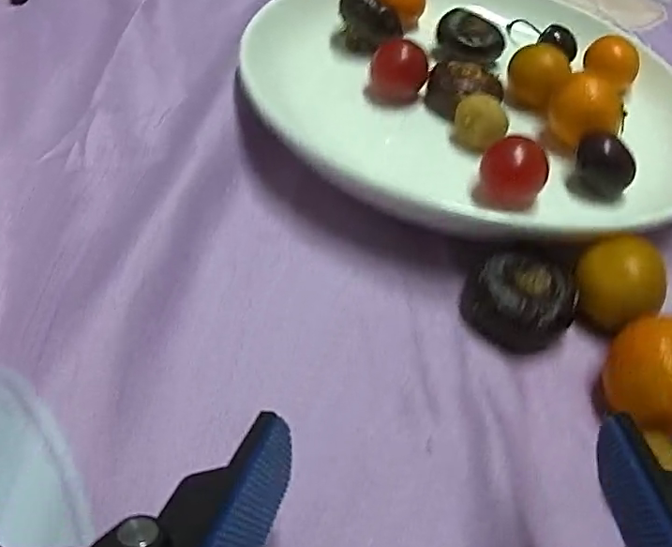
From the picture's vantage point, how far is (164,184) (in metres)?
0.229

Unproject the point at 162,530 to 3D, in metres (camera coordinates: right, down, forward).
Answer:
(-0.028, 0.038, 0.079)

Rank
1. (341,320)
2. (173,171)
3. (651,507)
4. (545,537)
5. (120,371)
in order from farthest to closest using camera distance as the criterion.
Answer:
(173,171) > (341,320) > (120,371) > (545,537) > (651,507)

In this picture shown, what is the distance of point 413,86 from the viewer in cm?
27.5

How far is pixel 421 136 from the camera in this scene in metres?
0.267

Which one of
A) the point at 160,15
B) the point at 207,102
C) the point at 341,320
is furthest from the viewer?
the point at 160,15

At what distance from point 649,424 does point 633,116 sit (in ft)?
0.700

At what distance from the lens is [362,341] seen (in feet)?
0.640

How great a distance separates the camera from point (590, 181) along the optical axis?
0.236 metres

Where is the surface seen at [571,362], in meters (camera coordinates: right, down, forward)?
(0.083, 0.032, 0.191)

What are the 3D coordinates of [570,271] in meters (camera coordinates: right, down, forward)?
(0.086, -0.001, 0.199)

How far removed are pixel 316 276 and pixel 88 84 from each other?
0.192 metres

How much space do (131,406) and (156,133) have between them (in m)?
0.147

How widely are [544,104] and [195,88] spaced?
186 millimetres

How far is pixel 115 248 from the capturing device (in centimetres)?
20.8

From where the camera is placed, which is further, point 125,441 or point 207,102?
point 207,102

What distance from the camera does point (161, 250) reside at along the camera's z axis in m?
0.205

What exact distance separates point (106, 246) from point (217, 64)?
0.150m

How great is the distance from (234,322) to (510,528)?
111mm

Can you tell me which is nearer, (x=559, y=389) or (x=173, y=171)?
(x=559, y=389)

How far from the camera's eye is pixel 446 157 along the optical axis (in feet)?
0.849

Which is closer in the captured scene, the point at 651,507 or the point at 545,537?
the point at 651,507

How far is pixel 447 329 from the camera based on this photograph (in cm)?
20.0
